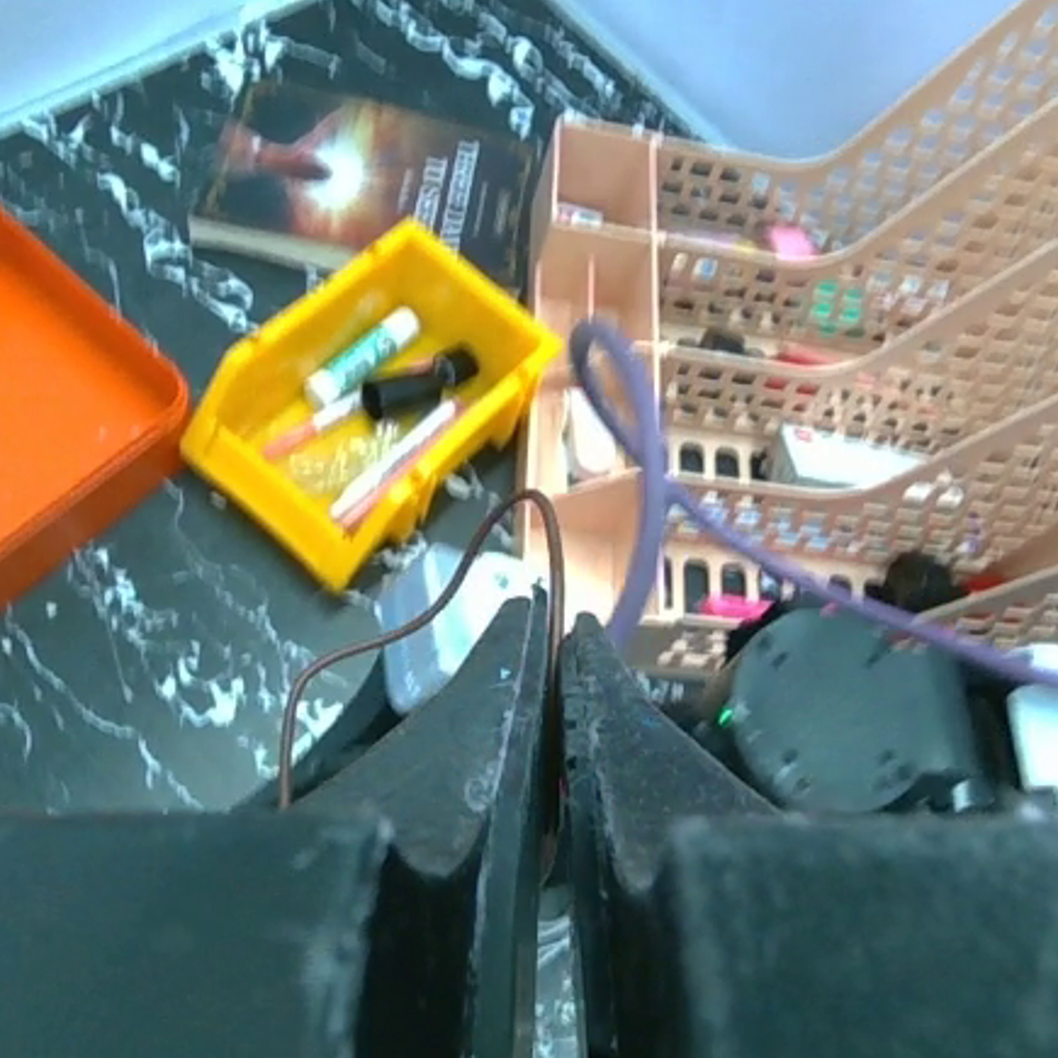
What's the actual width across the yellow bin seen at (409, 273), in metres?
Roughly 0.126 m.
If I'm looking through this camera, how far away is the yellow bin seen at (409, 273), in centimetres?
Roughly 62.3 cm.
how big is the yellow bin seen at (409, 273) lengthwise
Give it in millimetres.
Roughly 185 mm.
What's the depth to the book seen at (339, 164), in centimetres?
Roughly 70.0 cm.
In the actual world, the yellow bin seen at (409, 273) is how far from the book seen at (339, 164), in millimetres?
Roughly 131 mm.
